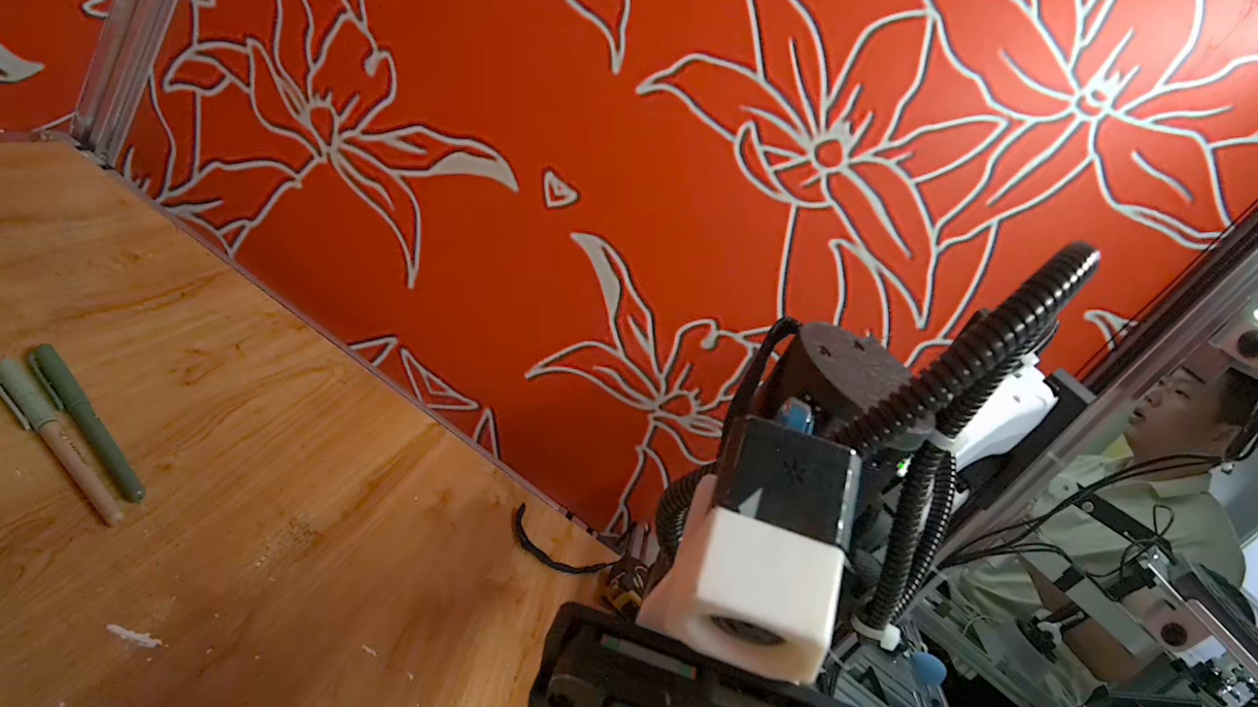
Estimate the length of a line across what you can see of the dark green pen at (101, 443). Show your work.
Actual size: about 13.0 cm
Opposite edges: (36, 347), (139, 500)
Size in pixels = sqrt((139 - 36)^2 + (500 - 347)^2) = 184 px
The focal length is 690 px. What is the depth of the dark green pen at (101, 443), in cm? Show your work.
Depth = focal length * actual size / size in pixels = 690 * 13.0 / 184 = 48.8 cm
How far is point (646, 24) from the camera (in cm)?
67.5
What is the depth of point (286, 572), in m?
0.491
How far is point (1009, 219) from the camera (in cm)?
69.6
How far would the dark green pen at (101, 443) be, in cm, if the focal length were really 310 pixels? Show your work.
Depth = focal length * actual size / size in pixels = 310 * 13.0 / 184 = 21.9 cm
